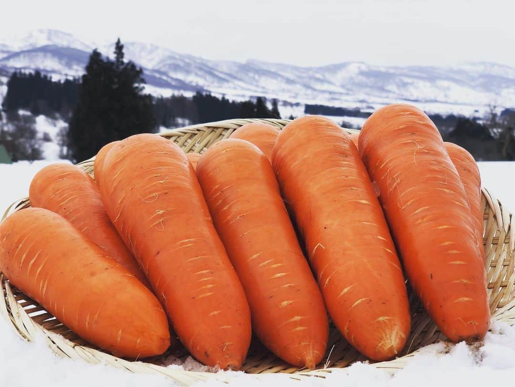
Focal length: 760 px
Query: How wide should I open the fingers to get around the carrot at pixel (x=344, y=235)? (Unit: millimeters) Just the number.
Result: 56
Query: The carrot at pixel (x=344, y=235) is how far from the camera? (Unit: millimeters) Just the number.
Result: 507
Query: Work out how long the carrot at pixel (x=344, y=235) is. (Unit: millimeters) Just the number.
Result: 170
